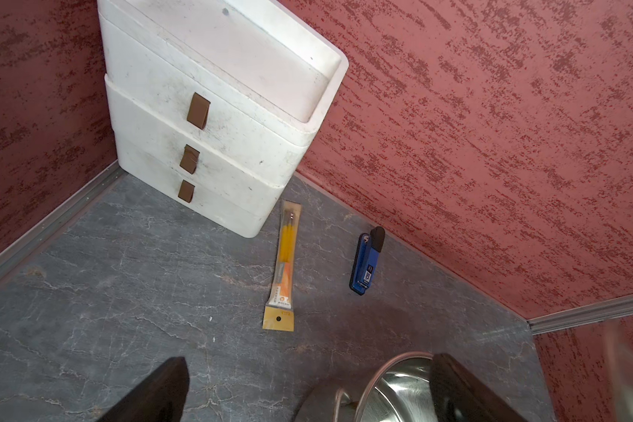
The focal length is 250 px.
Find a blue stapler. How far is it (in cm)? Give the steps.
Location: (370, 243)
Opposite edges: (358, 294), (374, 228)
Size in the image = sqrt((374 - 358)^2 + (294 - 228)^2) = 68 px
Actual size: about 14.5 cm
Depth = focal length * actual size / size in the image = 250 * 14.5 / 68 = 53.3 cm
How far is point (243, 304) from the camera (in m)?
0.422
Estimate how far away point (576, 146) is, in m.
0.457
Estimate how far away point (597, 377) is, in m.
0.664
